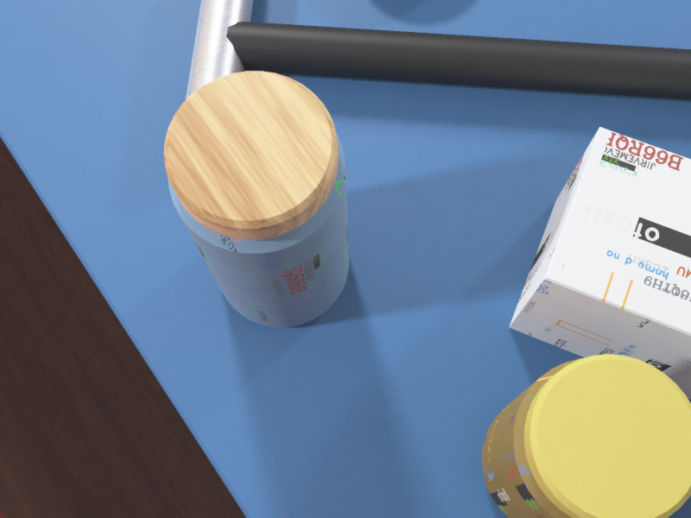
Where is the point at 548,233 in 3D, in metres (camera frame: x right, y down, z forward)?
(0.094, -0.012, 0.388)

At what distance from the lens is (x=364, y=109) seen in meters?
0.436

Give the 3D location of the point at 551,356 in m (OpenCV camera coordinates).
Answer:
(0.097, 0.046, 0.394)

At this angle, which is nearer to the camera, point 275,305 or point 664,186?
point 664,186

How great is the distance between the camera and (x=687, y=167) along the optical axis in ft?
1.099

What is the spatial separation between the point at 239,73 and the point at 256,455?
179 mm

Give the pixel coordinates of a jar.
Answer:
[592,444]

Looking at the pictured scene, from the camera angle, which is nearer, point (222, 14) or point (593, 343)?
point (593, 343)

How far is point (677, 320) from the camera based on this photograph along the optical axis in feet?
1.036

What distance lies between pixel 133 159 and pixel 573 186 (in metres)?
0.219

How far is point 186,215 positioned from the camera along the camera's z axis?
0.293 metres

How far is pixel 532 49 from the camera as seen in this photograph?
1.366 ft

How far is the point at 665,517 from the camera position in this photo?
271mm

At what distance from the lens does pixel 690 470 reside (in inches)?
10.80

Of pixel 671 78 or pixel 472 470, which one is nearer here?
pixel 472 470

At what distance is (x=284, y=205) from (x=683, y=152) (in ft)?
0.810

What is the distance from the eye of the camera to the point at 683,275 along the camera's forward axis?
32.1 cm

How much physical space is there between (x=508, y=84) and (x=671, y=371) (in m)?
0.162
